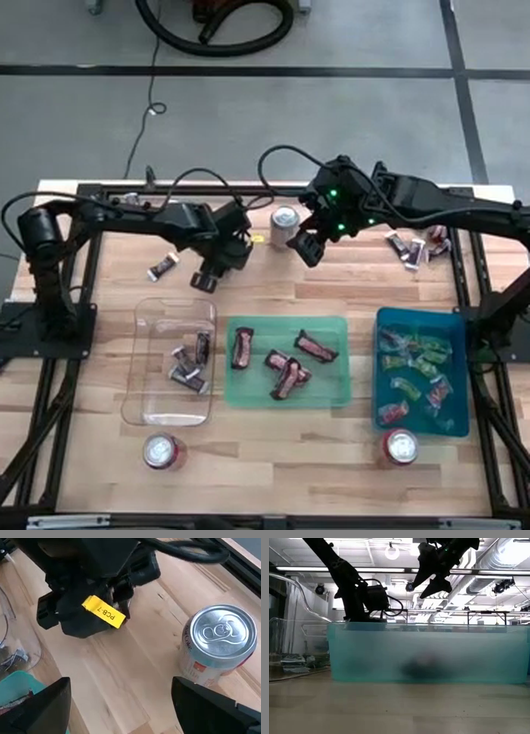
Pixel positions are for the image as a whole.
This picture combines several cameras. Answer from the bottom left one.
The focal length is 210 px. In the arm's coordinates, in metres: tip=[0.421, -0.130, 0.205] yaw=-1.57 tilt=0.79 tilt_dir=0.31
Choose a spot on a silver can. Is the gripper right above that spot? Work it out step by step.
Silver can: pixel (217, 643)
Going straight down, the gripper lands at: (155, 716)
Offset right in the picture ≈ 0.067 m
Offset up in the picture ≈ 0.052 m
Picture right, in the arm's axes = (cos(yaw), sin(yaw)) = (cos(-1.57), sin(-1.57)) = (0.001, -1.000)
Picture up, in the arm's axes = (-sin(yaw), cos(yaw)) = (1.000, 0.001)
Move = offset right * picture right + offset up * picture up = 0.067 * (0.001, -1.000) + 0.052 * (1.000, 0.001) = (0.052, -0.067) m
New position = tip + move = (0.421, -0.130) + (0.052, -0.067) = (0.473, -0.197) m
Distance to move = sqrt(0.052^2 + (-0.067)^2) = 0.085 m
Lined up (within 0.02 m)? 0.085 >= 0.02, so no
